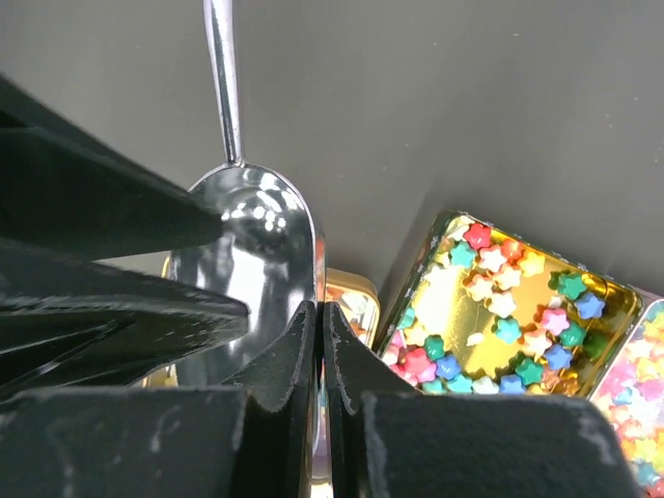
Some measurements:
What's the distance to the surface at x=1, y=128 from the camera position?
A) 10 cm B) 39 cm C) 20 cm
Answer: A) 10 cm
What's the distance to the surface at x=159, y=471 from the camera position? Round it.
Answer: 3 cm.
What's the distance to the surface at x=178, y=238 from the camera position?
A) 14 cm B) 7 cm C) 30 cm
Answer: A) 14 cm
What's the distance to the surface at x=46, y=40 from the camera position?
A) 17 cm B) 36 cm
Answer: B) 36 cm
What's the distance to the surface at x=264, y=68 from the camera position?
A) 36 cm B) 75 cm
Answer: A) 36 cm
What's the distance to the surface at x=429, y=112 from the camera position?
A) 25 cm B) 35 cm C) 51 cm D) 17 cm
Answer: B) 35 cm
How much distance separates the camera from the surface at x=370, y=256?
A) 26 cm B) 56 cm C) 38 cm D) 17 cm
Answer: C) 38 cm
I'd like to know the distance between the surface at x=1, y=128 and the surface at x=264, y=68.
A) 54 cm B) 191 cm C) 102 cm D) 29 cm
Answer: D) 29 cm
